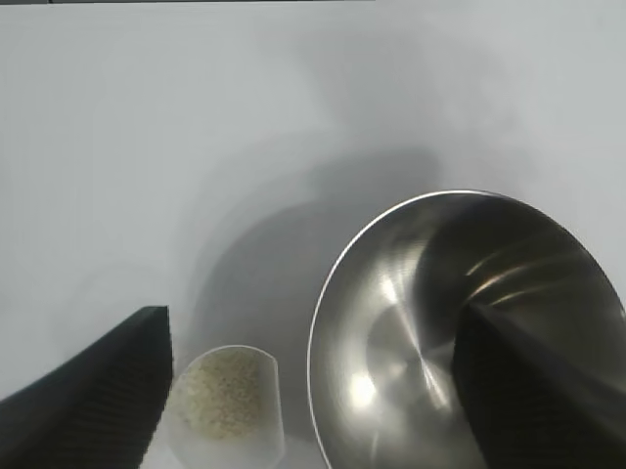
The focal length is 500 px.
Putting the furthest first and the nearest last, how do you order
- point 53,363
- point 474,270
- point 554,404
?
point 474,270
point 53,363
point 554,404

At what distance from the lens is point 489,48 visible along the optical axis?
45.6 cm

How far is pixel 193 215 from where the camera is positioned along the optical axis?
14.59 inches

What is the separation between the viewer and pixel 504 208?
13.25 inches

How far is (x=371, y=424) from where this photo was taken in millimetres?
371

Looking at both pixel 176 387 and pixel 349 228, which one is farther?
pixel 349 228

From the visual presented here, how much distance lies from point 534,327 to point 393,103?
20.8 cm

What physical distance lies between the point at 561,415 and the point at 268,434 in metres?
0.312

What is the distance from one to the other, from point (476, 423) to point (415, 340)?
0.943 ft

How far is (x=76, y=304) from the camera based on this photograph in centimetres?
34.3

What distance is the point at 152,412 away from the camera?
0.109m

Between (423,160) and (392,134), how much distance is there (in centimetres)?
3.4

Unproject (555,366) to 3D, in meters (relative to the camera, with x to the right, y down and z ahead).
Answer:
(0.042, 0.026, 0.090)

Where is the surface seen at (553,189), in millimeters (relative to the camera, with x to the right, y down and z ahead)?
(205, -29, 445)

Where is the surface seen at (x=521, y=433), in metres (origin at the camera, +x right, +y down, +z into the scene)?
(0.036, 0.038, 0.090)

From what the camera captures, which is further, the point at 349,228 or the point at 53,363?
the point at 349,228

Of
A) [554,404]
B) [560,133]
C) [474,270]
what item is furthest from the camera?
[560,133]

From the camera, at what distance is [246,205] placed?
0.381m

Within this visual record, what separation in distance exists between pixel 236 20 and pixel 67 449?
1.257 ft

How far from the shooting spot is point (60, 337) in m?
0.337

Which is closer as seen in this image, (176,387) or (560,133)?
(176,387)

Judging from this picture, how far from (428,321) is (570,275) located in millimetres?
107

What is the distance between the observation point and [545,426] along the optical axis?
0.267 ft
